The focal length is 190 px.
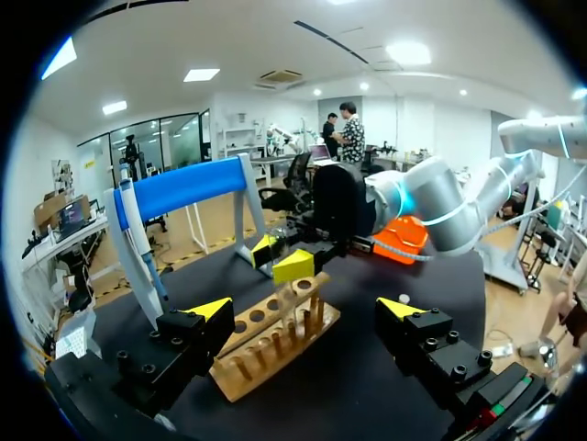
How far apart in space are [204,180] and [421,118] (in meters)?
5.331

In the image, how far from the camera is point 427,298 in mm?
347

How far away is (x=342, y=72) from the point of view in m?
2.994

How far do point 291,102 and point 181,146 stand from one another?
11.638 feet

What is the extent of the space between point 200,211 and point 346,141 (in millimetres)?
2668

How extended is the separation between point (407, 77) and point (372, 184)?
162.73 inches

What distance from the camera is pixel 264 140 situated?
4769 mm

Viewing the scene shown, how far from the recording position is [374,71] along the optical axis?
2.680m

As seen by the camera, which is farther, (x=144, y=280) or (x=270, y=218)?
(x=270, y=218)

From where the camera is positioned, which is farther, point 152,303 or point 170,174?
point 152,303

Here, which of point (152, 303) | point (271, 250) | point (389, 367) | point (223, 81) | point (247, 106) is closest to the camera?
point (271, 250)

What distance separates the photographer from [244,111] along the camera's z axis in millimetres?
4167

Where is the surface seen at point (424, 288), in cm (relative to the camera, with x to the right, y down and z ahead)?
(28.2, 13.5, 37.8)

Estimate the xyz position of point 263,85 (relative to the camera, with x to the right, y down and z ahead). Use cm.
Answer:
(-95.4, -346.1, 367.3)

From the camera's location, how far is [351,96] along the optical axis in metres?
4.718

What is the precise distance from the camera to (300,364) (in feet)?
0.814

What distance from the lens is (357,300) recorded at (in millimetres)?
368

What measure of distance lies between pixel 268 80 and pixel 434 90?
3783 mm

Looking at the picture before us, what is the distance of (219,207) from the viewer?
128.68 inches

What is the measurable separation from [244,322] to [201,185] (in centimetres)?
24.4

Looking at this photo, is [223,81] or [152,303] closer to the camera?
[152,303]

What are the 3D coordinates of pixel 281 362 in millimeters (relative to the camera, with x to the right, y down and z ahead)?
(-33, 195, 240)

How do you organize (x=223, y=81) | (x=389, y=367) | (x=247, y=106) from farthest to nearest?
1. (x=247, y=106)
2. (x=223, y=81)
3. (x=389, y=367)
